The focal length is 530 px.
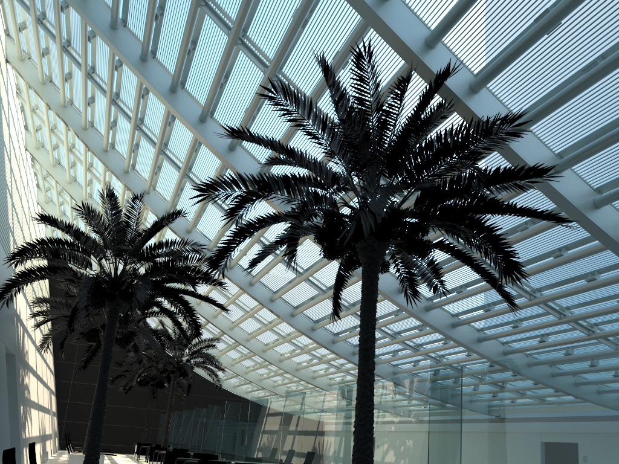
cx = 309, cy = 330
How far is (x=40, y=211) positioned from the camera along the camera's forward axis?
101 ft

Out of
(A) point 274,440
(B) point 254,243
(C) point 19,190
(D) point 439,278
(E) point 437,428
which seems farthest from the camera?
(C) point 19,190

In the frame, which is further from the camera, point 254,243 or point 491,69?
point 254,243

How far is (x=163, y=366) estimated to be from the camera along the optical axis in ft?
74.3

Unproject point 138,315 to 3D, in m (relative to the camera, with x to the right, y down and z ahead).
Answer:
(-4.49, -0.39, 13.81)

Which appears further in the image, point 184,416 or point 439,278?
point 184,416

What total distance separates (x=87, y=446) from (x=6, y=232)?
6.95 m

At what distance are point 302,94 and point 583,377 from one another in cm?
808

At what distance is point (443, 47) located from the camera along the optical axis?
8088mm

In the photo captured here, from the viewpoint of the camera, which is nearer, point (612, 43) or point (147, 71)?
point (147, 71)

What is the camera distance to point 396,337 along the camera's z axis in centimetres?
1770

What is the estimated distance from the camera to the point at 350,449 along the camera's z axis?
9.45 meters

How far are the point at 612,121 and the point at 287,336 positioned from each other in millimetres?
16247

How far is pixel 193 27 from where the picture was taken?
10739 millimetres

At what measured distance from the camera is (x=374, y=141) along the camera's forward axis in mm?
6646

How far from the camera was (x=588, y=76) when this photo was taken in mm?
7116

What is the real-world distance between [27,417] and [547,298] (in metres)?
14.8

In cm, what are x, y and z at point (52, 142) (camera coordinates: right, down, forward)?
(-1038, -760, 2131)

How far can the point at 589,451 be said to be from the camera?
5195mm

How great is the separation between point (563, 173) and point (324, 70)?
442 cm

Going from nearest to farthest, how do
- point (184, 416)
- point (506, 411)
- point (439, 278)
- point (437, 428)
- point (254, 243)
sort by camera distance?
point (506, 411) → point (437, 428) → point (439, 278) → point (254, 243) → point (184, 416)

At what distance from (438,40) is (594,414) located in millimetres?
5842

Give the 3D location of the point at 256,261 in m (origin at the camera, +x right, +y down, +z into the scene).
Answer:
(-0.92, -1.19, 9.12)
